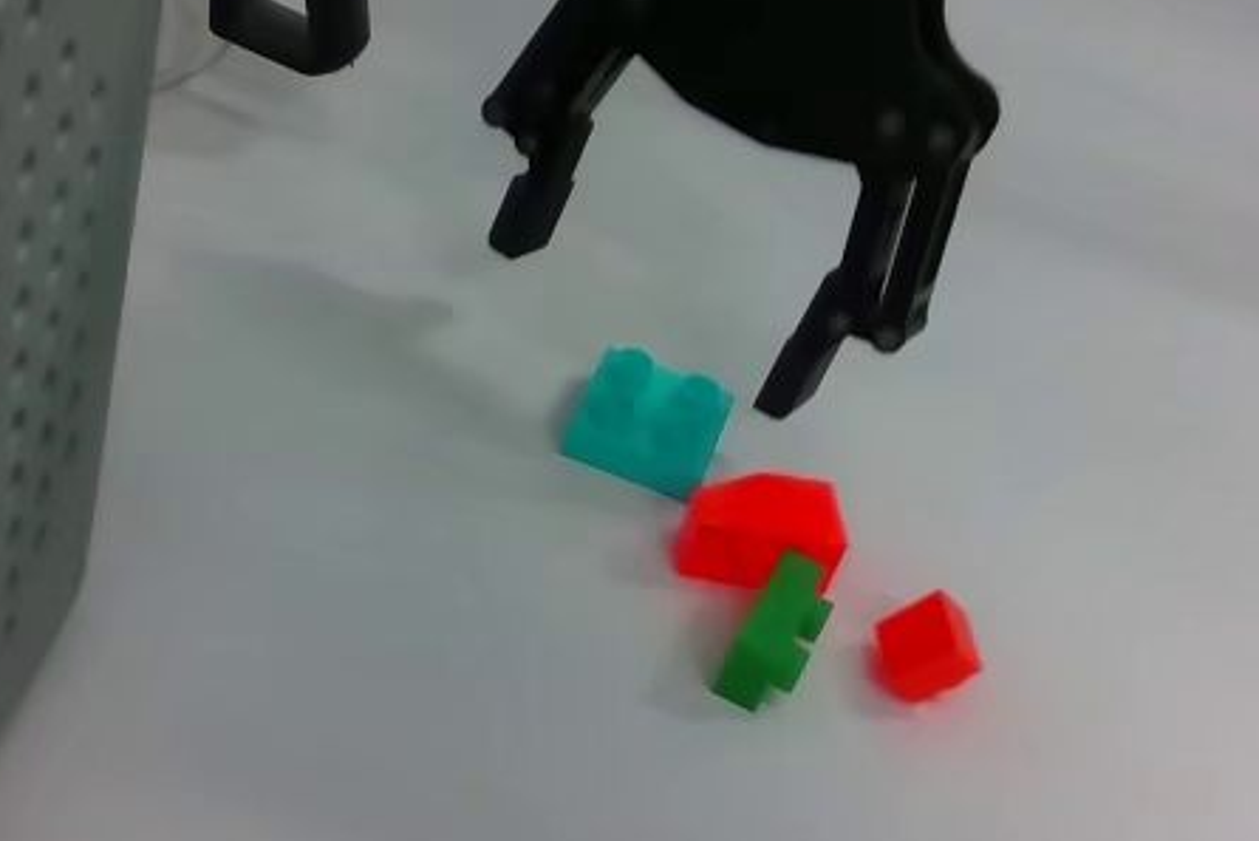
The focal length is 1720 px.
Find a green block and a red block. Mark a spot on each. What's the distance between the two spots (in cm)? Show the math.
Green block: at (770, 655), depth: about 31.7 cm
Red block: at (745, 522), depth: about 34.1 cm
Gap across the image: about 2.3 cm
Depth gap = 34.1 - 31.7 = 2.4 cm
Straight-line distance = sqrt(gap across the image^2 + depth gap^2) = sqrt(2.3^2 + 2.4^2) = 3.3 cm
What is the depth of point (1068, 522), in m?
0.385
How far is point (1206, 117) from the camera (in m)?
0.553
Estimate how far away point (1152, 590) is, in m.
0.373
